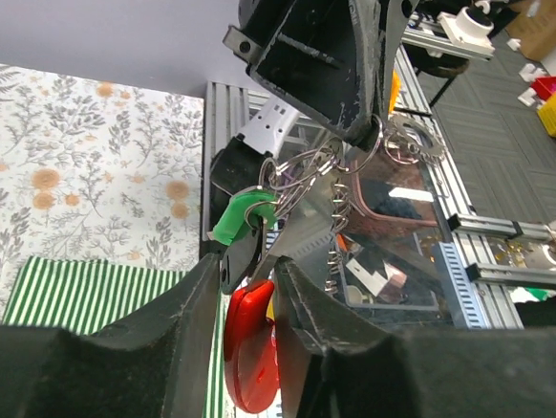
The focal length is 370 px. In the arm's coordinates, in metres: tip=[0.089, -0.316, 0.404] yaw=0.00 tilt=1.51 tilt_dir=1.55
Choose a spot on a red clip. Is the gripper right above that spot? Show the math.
Red clip: pixel (248, 344)
Going straight down, the gripper lands at: (161, 410)
Gap right in the picture ≈ 0.000 m
Gap up in the picture ≈ -0.035 m, ignoring height (the point only appears above the landing spot because of the viewpoint)
Picture right, in the arm's axes = (cos(yaw), sin(yaw)) = (cos(0.00), sin(0.00)) = (1.000, 0.000)
Picture up, in the arm's axes = (-sin(yaw), cos(yaw)) = (0.000, 1.000)
Move = gap right × picture right + gap up × picture up = 0.000 × (1.000, 0.000) + (-0.035) × (0.000, 1.000) = (0.000, -0.035) m
Target = tip + move = (0.089, -0.316) + (0.000, -0.035) = (0.089, -0.351) m
Distance to move = √(0.000² + (-0.035)²) = 0.035 m
Lined up (within 0.02 m)? 0.035 ≥ 0.02, so no
